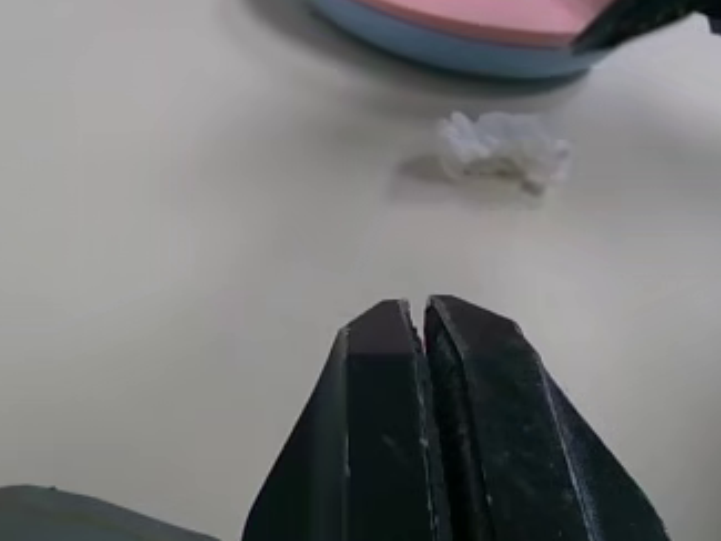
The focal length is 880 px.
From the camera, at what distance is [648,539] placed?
0.064 m

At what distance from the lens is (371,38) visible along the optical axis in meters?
0.424

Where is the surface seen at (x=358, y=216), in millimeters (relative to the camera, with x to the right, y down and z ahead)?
(-1, -20, 315)

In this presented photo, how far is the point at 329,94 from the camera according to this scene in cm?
38.6

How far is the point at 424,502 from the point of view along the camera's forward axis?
0.206 feet

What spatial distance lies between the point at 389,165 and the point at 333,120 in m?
0.037

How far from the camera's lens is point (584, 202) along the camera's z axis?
34.8 centimetres

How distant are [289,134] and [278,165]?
0.025 metres

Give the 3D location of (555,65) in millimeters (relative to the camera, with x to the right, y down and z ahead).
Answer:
(95, -101, 425)

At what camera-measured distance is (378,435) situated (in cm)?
6.8

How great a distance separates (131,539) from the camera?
6.48 inches

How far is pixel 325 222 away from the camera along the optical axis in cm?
30.7

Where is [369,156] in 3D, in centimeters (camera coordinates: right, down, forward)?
(0.4, -4.6, 34.8)

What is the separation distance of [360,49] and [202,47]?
0.078 metres

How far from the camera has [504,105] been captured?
40.6cm
